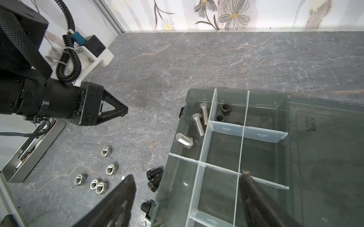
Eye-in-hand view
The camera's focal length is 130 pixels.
Distance from the claw tips to the lid at <324, 147> is estimated at 271 mm.
